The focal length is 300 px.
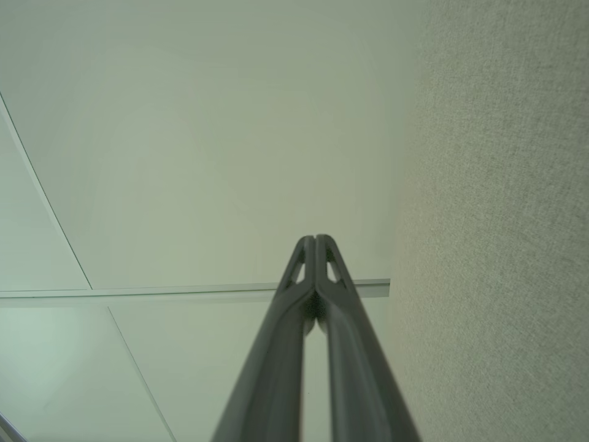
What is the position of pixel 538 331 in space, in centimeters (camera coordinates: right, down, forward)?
(13.4, 6.1, 15.8)

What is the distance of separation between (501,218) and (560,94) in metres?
0.074

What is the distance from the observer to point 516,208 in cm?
16.7

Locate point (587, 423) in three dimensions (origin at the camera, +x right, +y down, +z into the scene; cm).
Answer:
(14.3, 9.9, 13.5)

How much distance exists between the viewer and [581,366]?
0.136 m

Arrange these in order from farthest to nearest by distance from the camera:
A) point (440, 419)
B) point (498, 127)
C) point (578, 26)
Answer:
point (440, 419) > point (498, 127) > point (578, 26)

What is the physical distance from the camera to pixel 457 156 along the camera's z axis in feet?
0.734

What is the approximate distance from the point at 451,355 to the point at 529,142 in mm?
182

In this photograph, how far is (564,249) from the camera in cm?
14.0

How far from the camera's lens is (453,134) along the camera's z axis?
0.746ft

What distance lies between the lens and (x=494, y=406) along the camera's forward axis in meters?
0.200

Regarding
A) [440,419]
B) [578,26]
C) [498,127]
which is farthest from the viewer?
[440,419]

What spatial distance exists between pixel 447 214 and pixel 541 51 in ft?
0.424

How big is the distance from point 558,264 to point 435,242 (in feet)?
0.403

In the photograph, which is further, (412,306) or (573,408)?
(412,306)

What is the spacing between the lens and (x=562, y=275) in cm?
14.2

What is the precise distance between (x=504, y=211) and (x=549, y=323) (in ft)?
0.216

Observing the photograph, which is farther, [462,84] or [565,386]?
[462,84]

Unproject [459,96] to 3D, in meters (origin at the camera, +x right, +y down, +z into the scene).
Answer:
(0.121, -0.092, 0.216)

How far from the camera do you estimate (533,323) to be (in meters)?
0.162

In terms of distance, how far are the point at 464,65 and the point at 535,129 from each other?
8.5cm

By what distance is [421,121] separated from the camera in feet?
0.940
